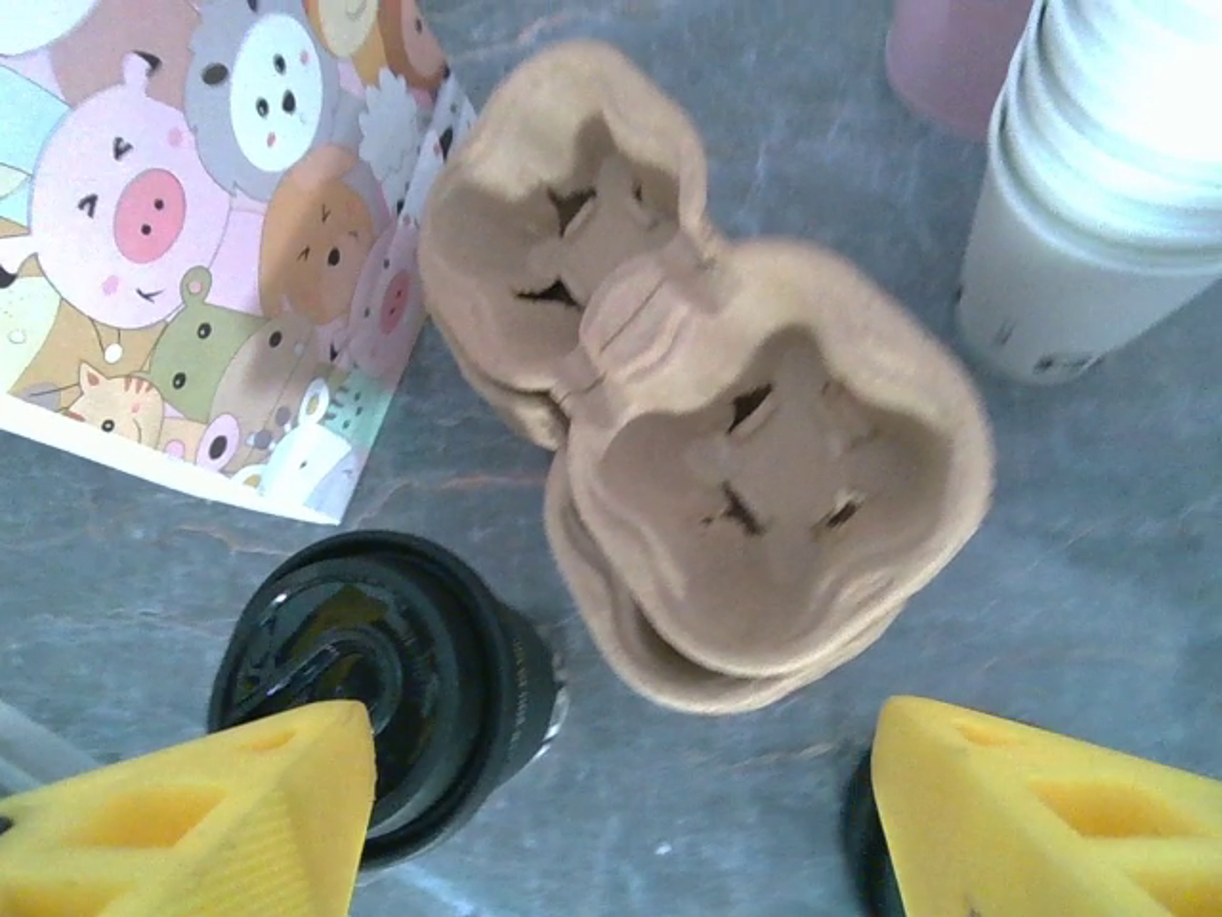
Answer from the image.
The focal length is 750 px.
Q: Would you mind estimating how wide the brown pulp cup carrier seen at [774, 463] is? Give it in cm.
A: I'd put it at 11.4 centimeters.
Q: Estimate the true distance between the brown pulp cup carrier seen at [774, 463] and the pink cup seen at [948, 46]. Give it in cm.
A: My estimate is 20.3 centimeters.
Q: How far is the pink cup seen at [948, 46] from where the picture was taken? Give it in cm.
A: I'd say 30.6 centimeters.
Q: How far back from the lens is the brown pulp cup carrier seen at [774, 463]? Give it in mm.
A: Its depth is about 239 millimeters.
